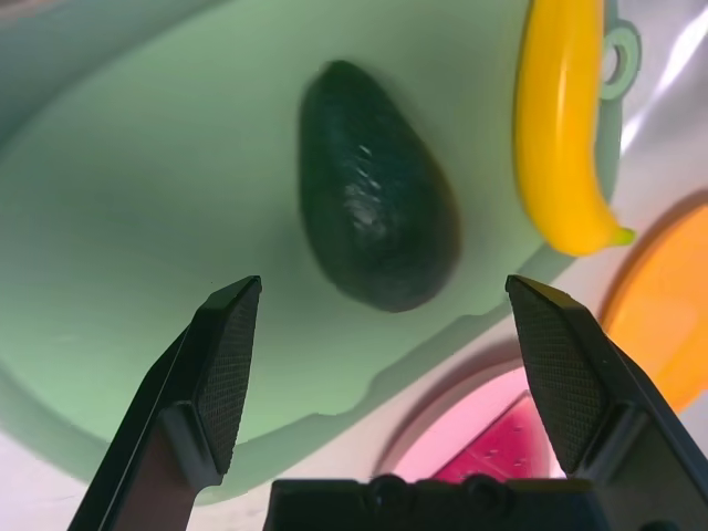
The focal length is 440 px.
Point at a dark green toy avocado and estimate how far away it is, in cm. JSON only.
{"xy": [378, 216], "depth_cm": 15.2}
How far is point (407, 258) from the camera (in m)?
0.159
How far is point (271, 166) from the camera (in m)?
0.181
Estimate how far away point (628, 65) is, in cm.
22.4
